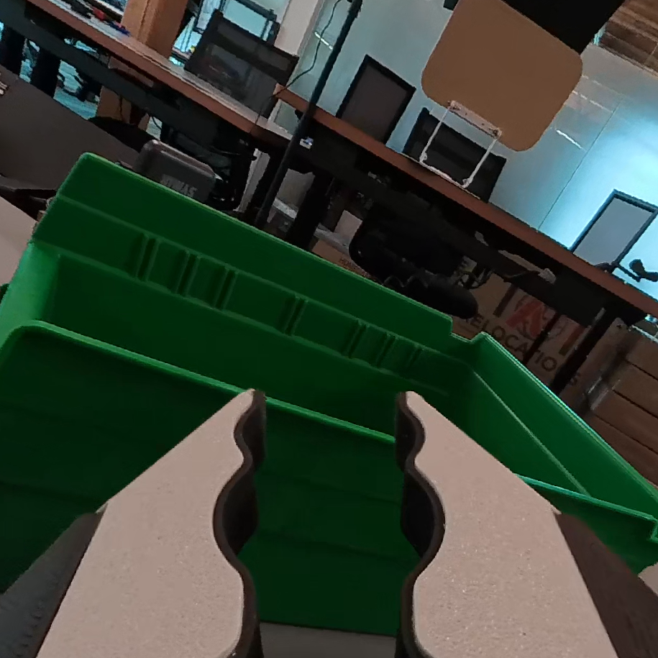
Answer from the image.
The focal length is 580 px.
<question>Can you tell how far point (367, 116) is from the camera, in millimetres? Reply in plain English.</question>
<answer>The estimated depth of point (367, 116) from the camera is 2668 millimetres.</answer>
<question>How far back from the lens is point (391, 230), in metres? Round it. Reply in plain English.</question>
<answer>Relative to the camera, point (391, 230) sits at a depth of 2.58 metres.</answer>
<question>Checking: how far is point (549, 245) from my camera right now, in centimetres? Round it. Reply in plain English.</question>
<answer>From the viewpoint of this photo, point (549, 245) is 152 centimetres away.</answer>
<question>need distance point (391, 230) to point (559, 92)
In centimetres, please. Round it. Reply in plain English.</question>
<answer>The actual distance between point (391, 230) and point (559, 92) is close to 108 centimetres.</answer>
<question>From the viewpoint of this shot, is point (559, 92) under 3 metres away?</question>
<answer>yes</answer>
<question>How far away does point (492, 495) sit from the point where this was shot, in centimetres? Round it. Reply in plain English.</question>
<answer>The depth of point (492, 495) is 9 centimetres.</answer>
